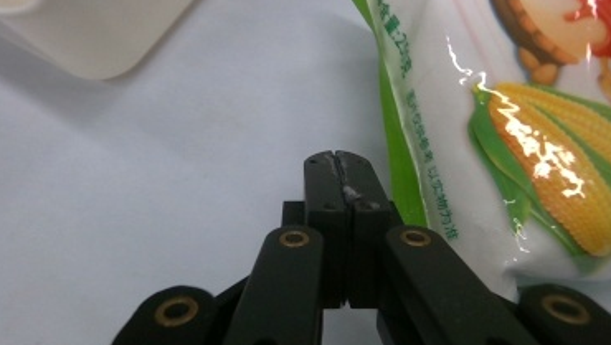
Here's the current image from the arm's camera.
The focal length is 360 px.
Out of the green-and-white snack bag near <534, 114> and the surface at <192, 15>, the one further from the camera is the surface at <192, 15>.
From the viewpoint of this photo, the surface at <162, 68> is 17.1 cm away.
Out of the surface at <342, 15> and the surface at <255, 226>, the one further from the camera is the surface at <342, 15>.
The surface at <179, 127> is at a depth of 15.5 cm.
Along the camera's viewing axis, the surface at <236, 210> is 13.5 cm out.
